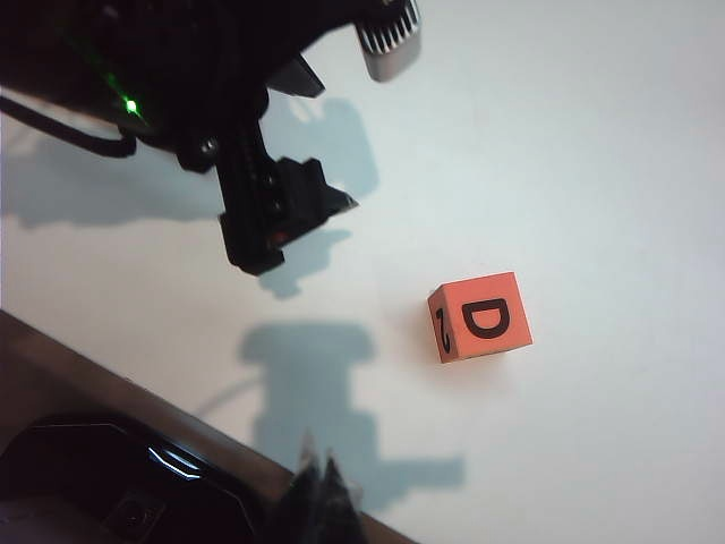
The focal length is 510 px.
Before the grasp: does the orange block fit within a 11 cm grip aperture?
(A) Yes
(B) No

(A)

